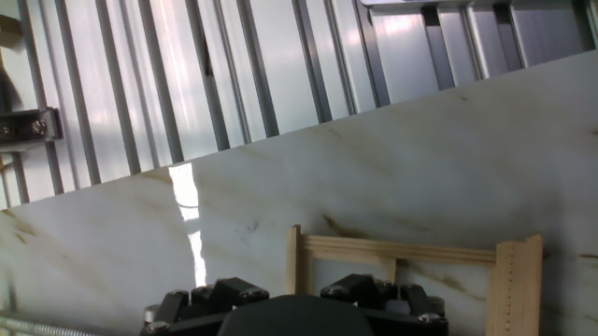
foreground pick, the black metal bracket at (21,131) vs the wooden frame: The wooden frame.
